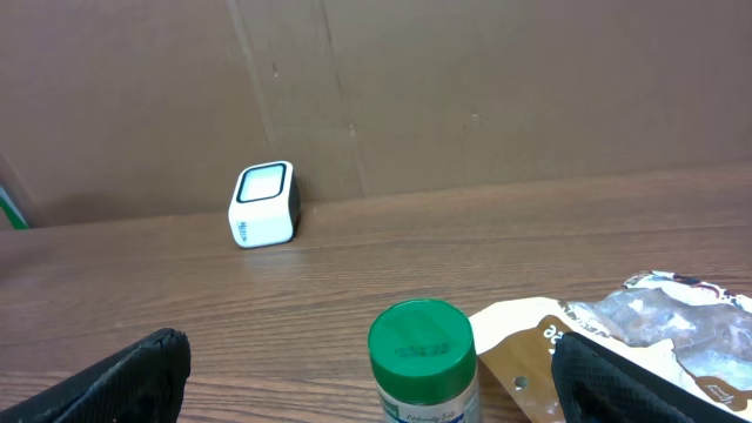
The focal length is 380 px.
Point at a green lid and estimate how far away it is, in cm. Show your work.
Position in the image: (421, 348)
Edges: (372, 360), (473, 343)
Size in the image = √((473 - 372)² + (360 - 343)²) = 102 px
True size ≈ 5.9 cm
Depth = focal length · true size / size in the image = 380 · 5.9 / 102 = 22.0 cm
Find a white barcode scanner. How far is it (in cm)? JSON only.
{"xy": [264, 205], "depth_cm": 54.1}
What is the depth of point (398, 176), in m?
0.629
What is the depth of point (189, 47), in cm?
59.9
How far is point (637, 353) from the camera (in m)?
0.236
